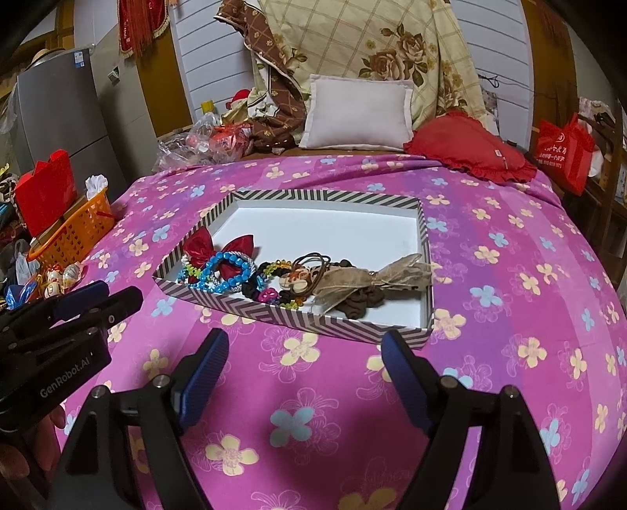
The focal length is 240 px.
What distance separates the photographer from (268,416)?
0.567 ft

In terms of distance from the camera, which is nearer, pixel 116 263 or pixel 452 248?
pixel 452 248

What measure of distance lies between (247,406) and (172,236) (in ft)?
1.170

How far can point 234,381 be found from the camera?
20.0 centimetres

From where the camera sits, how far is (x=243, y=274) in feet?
0.946

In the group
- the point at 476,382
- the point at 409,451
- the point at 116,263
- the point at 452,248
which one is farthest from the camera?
the point at 116,263

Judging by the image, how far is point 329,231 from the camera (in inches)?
13.45

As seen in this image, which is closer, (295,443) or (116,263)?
(295,443)

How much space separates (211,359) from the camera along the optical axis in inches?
3.47

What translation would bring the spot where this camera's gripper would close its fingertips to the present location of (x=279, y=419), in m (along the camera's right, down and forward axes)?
(-0.020, 0.089, 0.040)

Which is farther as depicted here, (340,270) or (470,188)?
(470,188)

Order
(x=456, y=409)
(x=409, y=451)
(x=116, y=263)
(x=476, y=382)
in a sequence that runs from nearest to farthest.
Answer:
1. (x=456, y=409)
2. (x=409, y=451)
3. (x=476, y=382)
4. (x=116, y=263)

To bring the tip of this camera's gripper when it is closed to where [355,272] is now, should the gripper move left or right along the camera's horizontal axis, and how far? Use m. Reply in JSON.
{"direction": "right", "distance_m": 0.047}

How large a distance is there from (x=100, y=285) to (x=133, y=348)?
5.15 inches

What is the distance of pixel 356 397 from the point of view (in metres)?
0.175

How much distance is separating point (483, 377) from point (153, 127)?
1785 millimetres

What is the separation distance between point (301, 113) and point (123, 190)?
118.2 centimetres

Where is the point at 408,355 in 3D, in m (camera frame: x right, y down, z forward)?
(0.043, 0.035, 0.086)

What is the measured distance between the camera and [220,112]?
3.301 ft

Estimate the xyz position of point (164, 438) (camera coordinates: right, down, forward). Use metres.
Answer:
(-0.037, 0.046, 0.045)

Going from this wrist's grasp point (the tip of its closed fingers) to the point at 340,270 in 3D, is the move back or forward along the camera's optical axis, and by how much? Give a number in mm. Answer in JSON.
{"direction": "forward", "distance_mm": 89}

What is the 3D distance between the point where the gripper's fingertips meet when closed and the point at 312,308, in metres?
0.119

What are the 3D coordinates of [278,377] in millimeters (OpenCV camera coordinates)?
(-22, 98, 199)

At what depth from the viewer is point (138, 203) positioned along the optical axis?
60.4 centimetres

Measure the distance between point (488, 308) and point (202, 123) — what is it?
115.3 centimetres

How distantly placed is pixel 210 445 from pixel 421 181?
55.3 centimetres

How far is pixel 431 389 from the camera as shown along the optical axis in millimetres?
66
